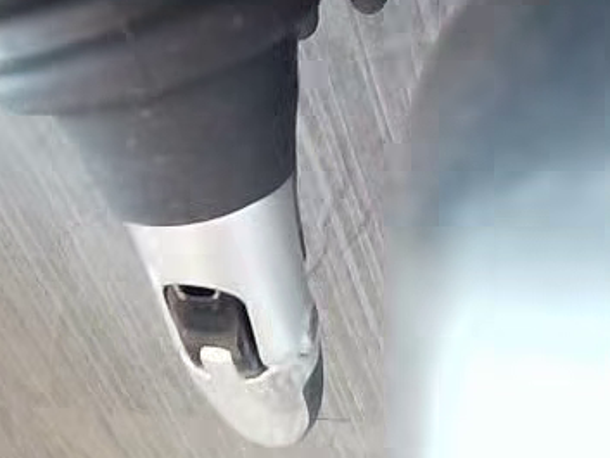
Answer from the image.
> What's the distance from my viewpoint to the spot at 16,85?
Roughly 54 mm
> What's the distance from my viewpoint to the spot at 572,367?
Roughly 139 mm
> What's the distance from my viewpoint to the spot at 498,268?
Roughly 125 mm
> What's the distance from my viewpoint to the spot at 597,201?
Roughly 135 mm
> What's the distance from my viewpoint to the spot at 330,45?
Roughly 574 mm
> What's the distance from my viewpoint to the spot at 253,97?
Roughly 56 mm
> How far are the spot at 498,268 and the spot at 597,201 from each other?
Roughly 33 mm
